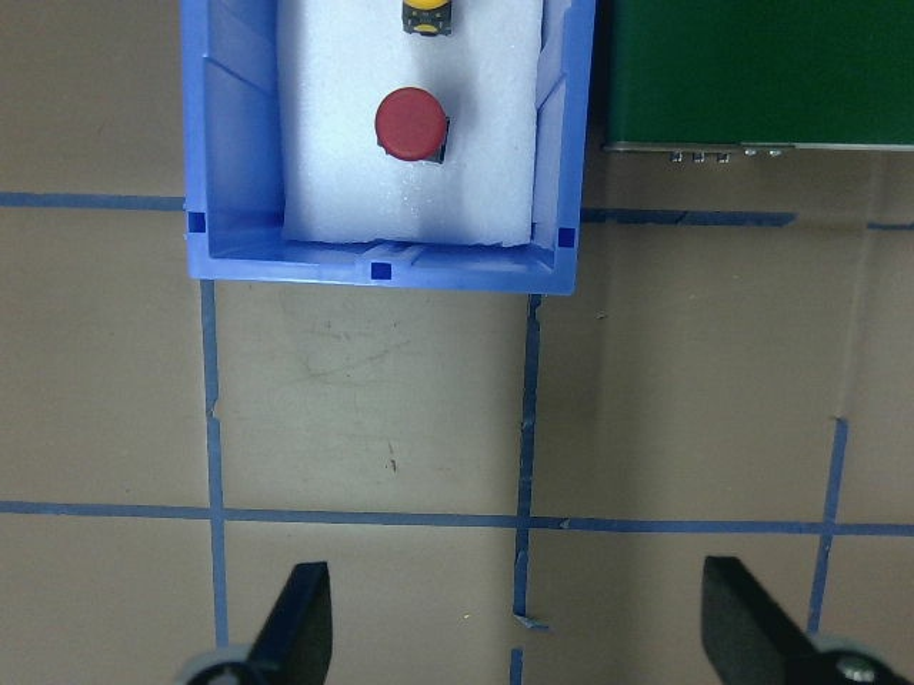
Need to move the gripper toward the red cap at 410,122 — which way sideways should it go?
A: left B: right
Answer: A
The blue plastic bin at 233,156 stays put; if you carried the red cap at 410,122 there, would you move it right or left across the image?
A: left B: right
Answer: A
